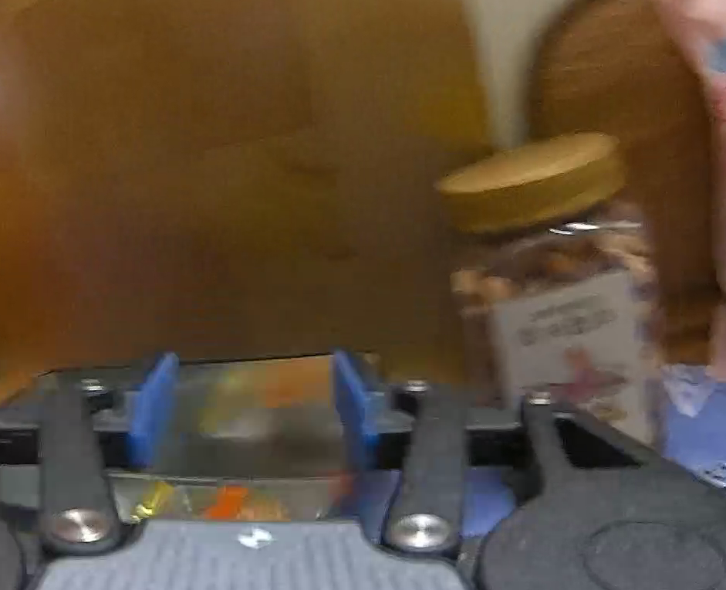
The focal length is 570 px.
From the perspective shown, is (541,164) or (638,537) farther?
(541,164)

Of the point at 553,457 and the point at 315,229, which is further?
the point at 315,229

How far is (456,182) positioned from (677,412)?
6.87 inches

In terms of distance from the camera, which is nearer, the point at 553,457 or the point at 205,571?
the point at 205,571

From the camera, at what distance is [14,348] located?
40.4 centimetres

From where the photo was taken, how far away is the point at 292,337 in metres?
0.374

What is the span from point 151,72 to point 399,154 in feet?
0.493

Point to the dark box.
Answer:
[267, 424]

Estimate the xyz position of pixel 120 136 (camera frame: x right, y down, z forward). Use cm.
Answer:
(-14.7, -9.6, 31.8)

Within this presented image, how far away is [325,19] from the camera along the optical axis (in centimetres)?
27.6

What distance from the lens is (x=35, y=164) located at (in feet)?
1.093

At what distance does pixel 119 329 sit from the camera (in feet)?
1.267

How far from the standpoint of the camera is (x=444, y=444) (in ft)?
0.272

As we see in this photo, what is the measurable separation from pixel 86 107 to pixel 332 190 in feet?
0.530

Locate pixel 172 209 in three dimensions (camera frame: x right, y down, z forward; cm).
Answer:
(-11.7, -5.2, 33.9)

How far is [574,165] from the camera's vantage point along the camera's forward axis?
228 millimetres

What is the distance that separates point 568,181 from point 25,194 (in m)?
0.341

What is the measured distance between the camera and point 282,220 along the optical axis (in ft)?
1.100
